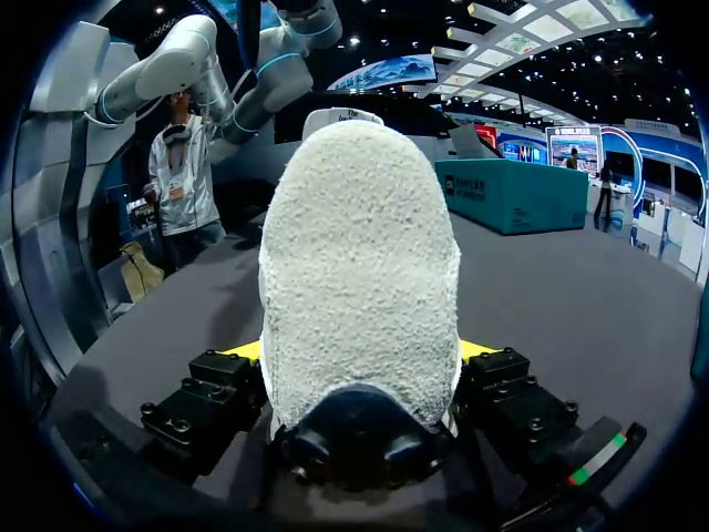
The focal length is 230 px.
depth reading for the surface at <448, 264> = 6.7 centimetres
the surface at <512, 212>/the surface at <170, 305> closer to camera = the surface at <170, 305>
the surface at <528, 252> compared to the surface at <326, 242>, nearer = the surface at <326, 242>
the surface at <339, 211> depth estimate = 6.4 centimetres
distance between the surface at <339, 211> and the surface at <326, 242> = 0.9 centimetres
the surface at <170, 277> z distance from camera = 31.3 centimetres
